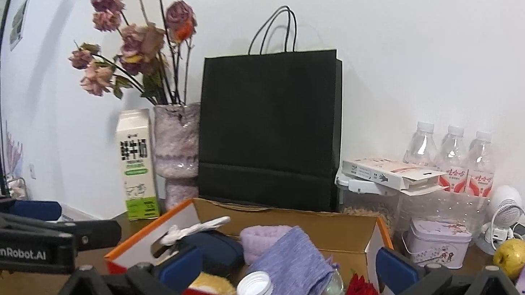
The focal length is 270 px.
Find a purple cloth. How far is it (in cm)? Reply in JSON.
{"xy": [300, 274], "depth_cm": 26.9}
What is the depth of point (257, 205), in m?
0.459
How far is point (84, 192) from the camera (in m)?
0.811
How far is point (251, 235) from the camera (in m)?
0.373
